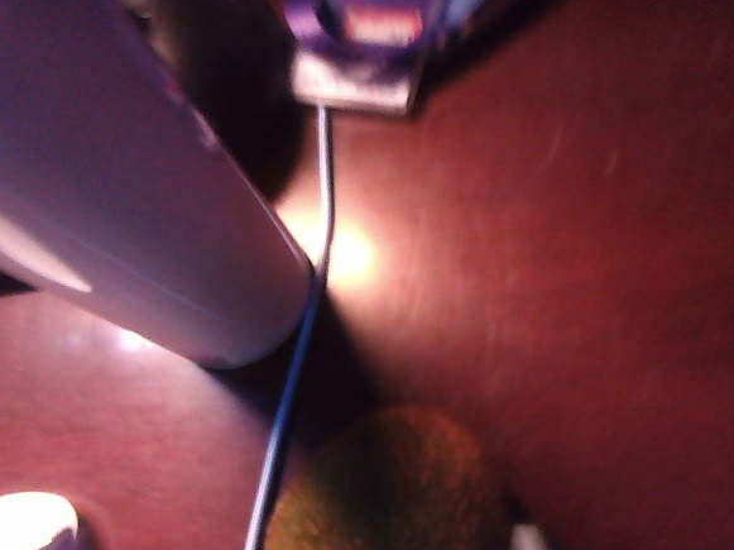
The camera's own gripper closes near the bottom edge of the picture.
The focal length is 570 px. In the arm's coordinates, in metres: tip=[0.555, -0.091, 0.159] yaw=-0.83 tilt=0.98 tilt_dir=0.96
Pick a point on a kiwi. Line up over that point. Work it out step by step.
Kiwi: at (382, 508)
Where the gripper would land: (379, 545)
Error right in the picture: about 0.001 m
Error up in the picture: about 0.009 m
Picture right, in the arm's axes = (cos(yaw), sin(yaw)) = (cos(-0.83), sin(-0.83)) = (0.675, -0.738)
Picture up, in the arm's axes = (-sin(yaw), cos(yaw)) = (0.738, 0.675)
Move = error right * picture right + error up * picture up = 0.001 * (0.675, -0.738) + 0.009 * (0.738, 0.675) = (0.007, 0.005) m
New position = tip + move = (0.555, -0.091) + (0.007, 0.005) = (0.562, -0.086) m
Distance to move = sqrt(0.007^2 + 0.005^2) = 0.009 m
Lined up already (within 0.02 m)? 0.009 < 0.02, so yes
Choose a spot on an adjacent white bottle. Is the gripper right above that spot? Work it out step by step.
Adjacent white bottle: at (105, 187)
Where the gripper would land: (379, 545)
Error right in the picture: about -0.043 m
Error up in the picture: about 0.067 m
Picture right, in the arm's axes = (cos(yaw), sin(yaw)) = (cos(-0.83), sin(-0.83)) = (0.675, -0.738)
Picture up, in the arm's axes = (-sin(yaw), cos(yaw)) = (0.738, 0.675)
Move = error right * picture right + error up * picture up = -0.043 * (0.675, -0.738) + 0.067 * (0.738, 0.675) = (0.020, 0.077) m
New position = tip + move = (0.555, -0.091) + (0.020, 0.077) = (0.575, -0.014) m
Distance to move = sqrt(0.020^2 + 0.077^2) = 0.080 m
Lined up (within 0.02 m)? 0.080 >= 0.02, so no
